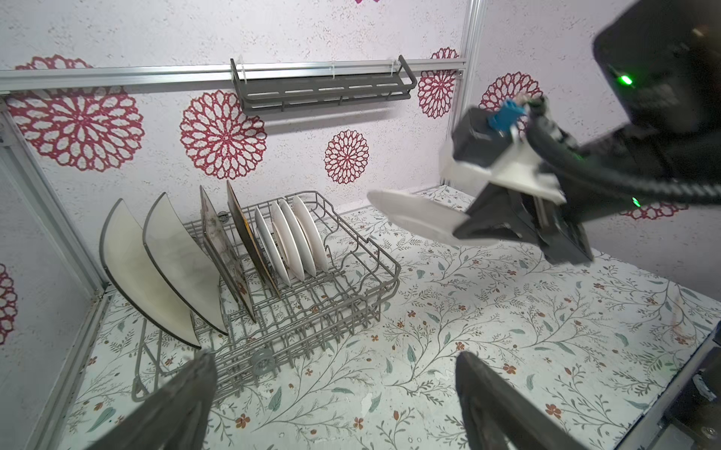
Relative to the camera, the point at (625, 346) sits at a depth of 42.5 centimetres.
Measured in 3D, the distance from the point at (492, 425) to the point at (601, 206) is 19.9 centimetres.
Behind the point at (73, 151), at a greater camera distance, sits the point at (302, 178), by 26.8 centimetres.
